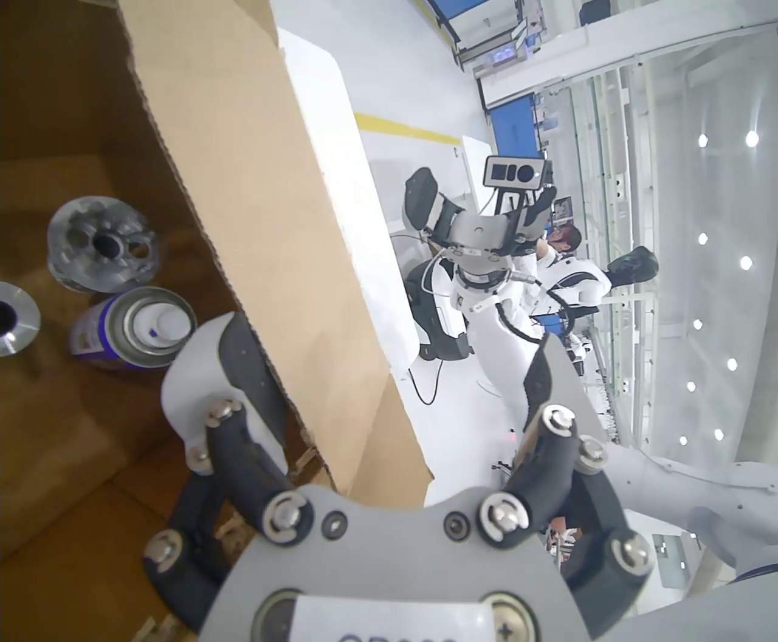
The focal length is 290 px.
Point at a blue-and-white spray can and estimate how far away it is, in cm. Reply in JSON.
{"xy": [130, 327], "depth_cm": 13.4}
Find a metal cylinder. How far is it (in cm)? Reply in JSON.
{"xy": [99, 244], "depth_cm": 15.9}
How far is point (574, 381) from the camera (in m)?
0.097
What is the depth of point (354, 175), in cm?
51.1
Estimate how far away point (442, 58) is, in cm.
380.7
